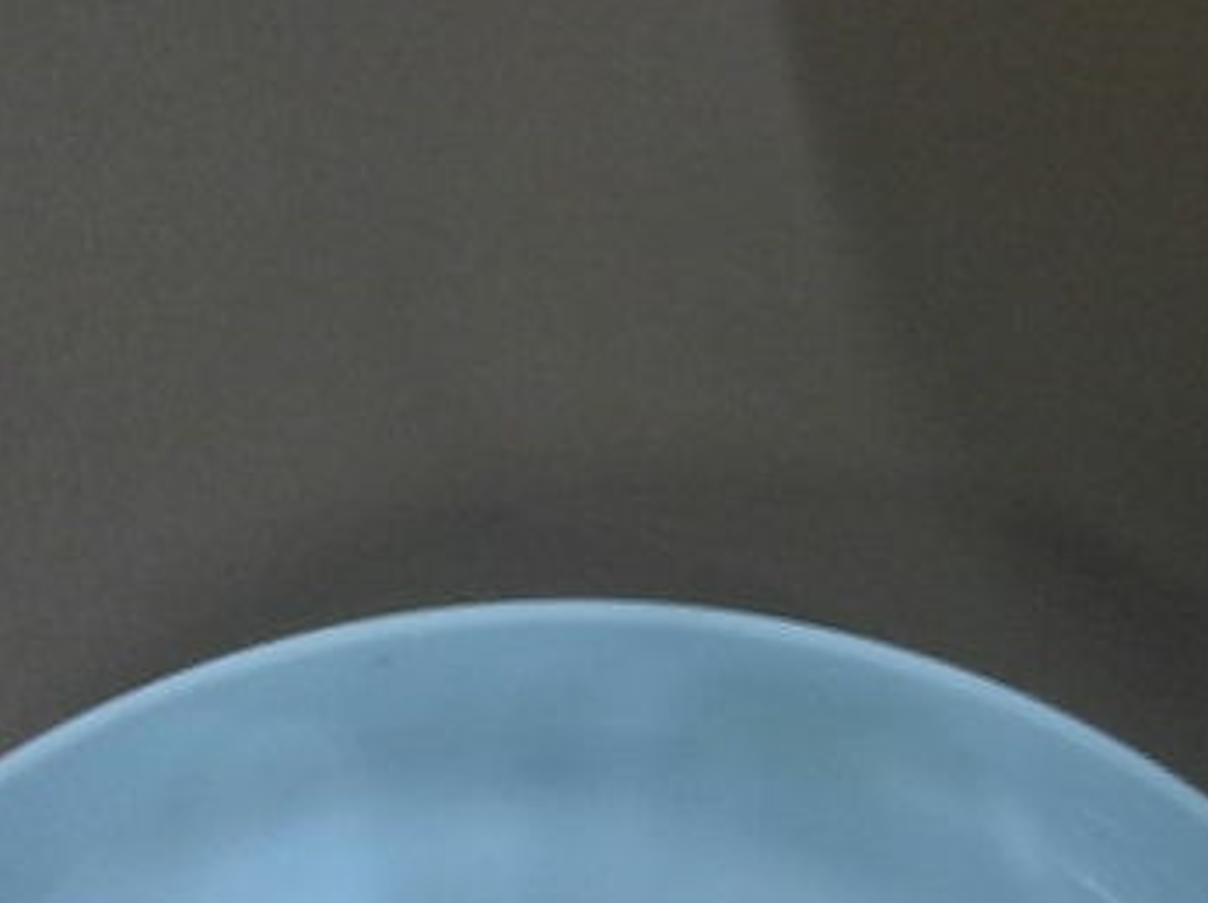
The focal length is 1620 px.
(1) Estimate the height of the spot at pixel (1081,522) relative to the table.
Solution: approximately 0.0 centimeters
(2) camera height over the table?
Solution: approximately 15.9 centimeters
